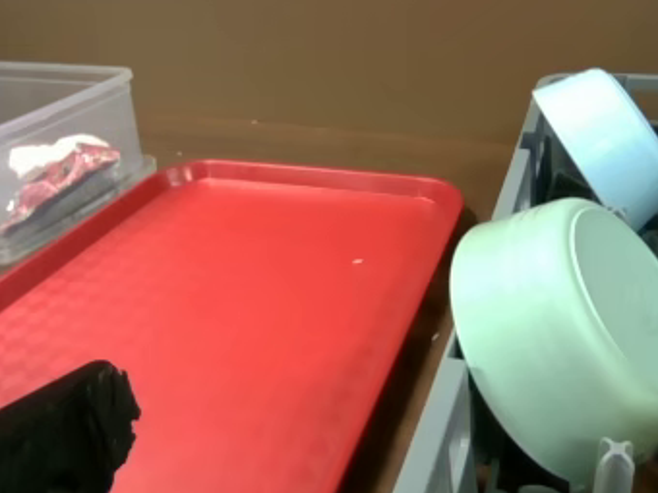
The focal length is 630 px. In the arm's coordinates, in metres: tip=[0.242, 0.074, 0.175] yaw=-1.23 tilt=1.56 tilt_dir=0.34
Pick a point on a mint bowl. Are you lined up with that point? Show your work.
Mint bowl: at (573, 331)
Where the gripper would land if lowered straight down: below the picture
Error right in the picture ≈ 0.048 m
Error up in the picture ≈ 0.103 m
Picture right, in the arm's axes = (cos(yaw), sin(yaw)) = (cos(-1.23), sin(-1.23)) = (0.334, -0.942)
Picture up, in the arm's axes = (-sin(yaw), cos(yaw)) = (0.942, 0.334)
Move = error right · picture right + error up · picture up = 0.048 · (0.334, -0.942) + 0.103 · (0.942, 0.334) = (0.113, -0.011) m
Target = tip + move = (0.242, 0.074) + (0.113, -0.011) = (0.355, 0.063) m
Distance to move = √(0.113² + (-0.011)²) = 0.114 m
Lined up (within 0.02 m)? 0.114 ≥ 0.02, so no
